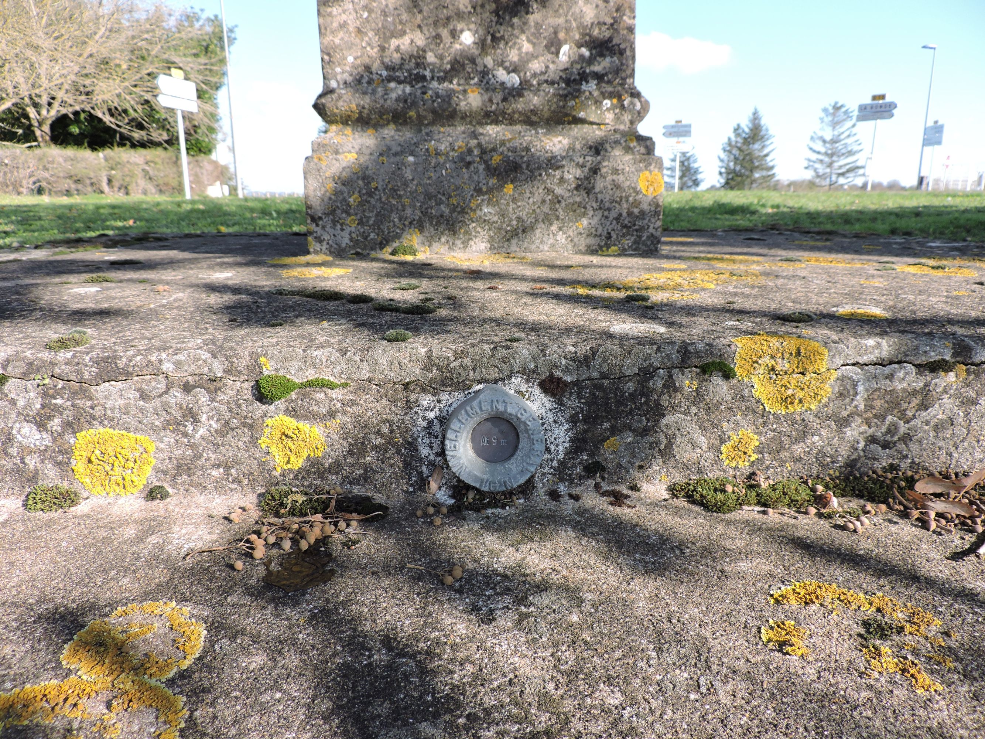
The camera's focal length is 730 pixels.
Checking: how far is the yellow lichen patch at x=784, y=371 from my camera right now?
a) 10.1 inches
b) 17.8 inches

b) 17.8 inches

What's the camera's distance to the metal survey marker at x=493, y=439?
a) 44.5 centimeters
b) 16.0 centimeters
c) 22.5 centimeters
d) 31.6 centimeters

a) 44.5 centimeters

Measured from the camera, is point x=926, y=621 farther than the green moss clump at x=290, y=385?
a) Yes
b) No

b) No

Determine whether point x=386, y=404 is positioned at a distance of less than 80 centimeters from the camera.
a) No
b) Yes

b) Yes

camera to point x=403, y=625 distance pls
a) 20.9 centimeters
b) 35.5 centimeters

b) 35.5 centimeters

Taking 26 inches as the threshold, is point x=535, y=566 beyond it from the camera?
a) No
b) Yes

a) No

